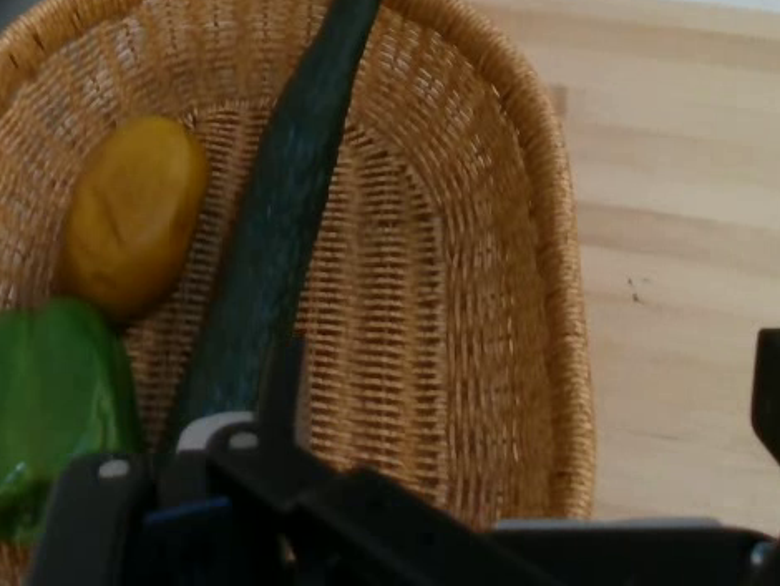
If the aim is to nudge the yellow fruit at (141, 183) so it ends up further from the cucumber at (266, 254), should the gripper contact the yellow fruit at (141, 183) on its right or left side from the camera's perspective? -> Right.
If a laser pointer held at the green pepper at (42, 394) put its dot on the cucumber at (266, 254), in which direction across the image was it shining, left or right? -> Right.
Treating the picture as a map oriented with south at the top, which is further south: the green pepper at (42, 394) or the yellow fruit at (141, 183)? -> The yellow fruit.
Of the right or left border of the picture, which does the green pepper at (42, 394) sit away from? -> Right.
